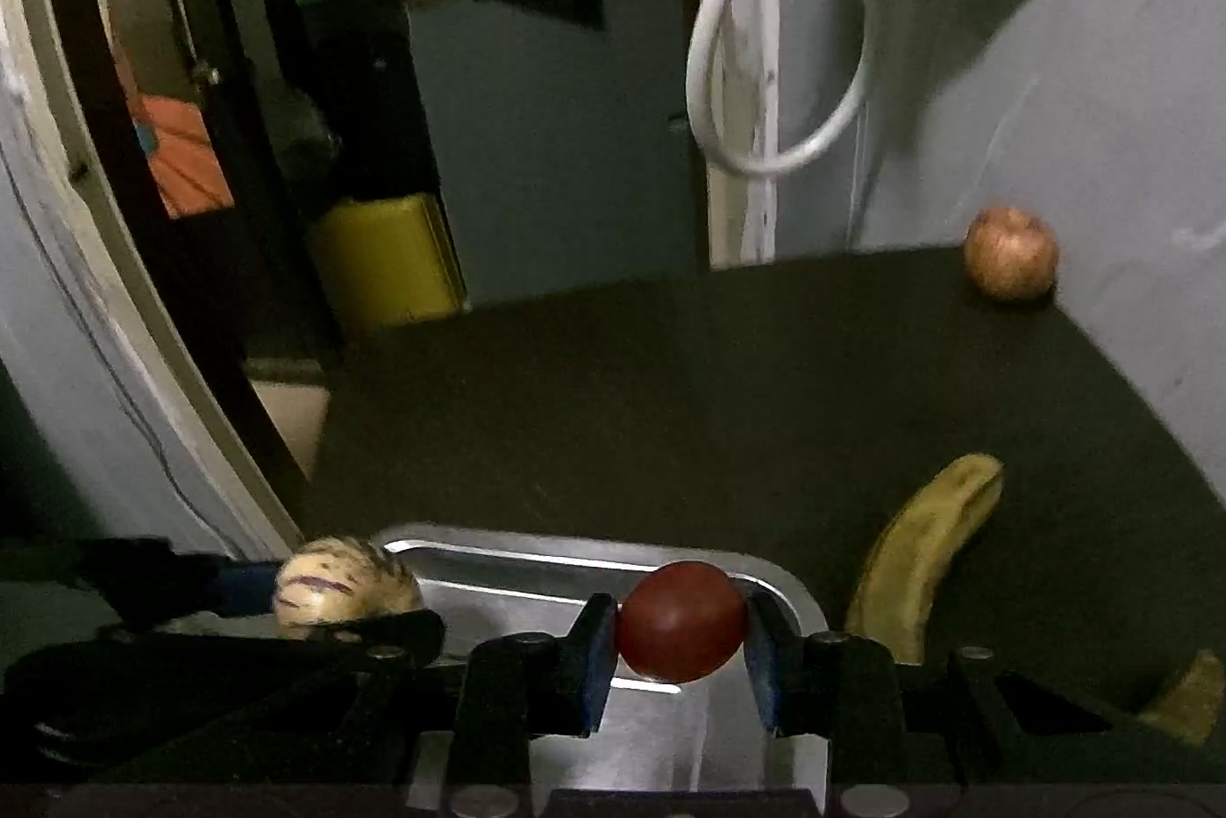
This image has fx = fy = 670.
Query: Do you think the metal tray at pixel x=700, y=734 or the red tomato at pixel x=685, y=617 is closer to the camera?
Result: the red tomato
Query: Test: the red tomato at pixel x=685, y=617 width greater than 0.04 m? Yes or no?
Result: no
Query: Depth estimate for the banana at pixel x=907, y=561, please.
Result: 23.7 cm
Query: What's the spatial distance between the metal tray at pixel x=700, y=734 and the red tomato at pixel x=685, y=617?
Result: 11.4 cm
